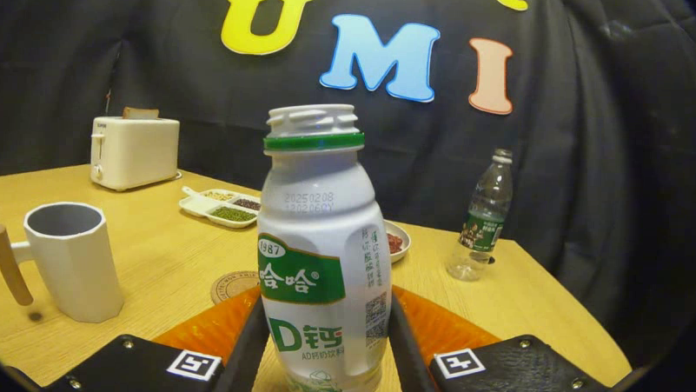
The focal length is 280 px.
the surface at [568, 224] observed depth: 0.71 metres
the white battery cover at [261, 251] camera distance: not in frame
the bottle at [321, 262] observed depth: 0.09 metres
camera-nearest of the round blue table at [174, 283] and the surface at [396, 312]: not in this picture
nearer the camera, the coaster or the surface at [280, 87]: the coaster
